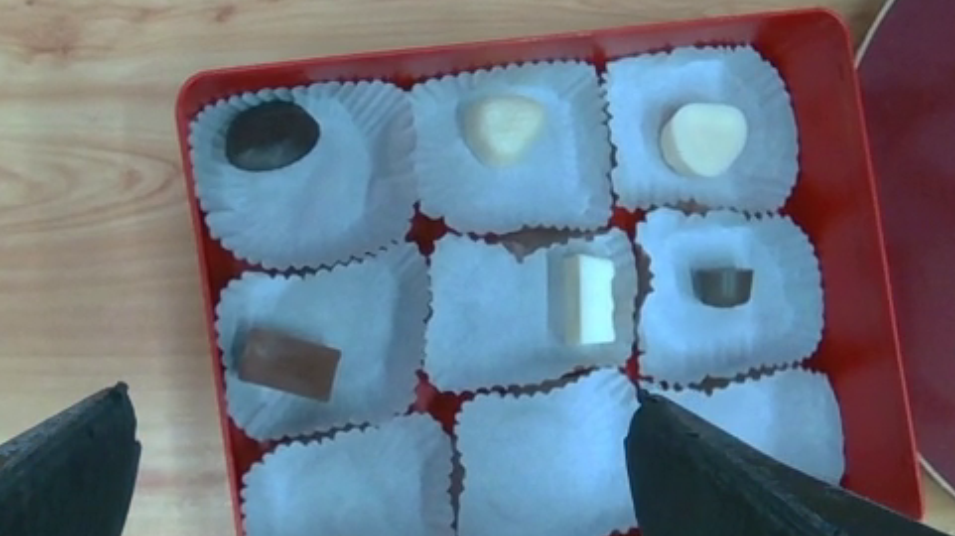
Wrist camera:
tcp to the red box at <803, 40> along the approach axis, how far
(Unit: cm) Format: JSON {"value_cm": 21.4}
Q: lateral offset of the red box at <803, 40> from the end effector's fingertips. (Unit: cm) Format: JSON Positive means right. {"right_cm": 16.4}
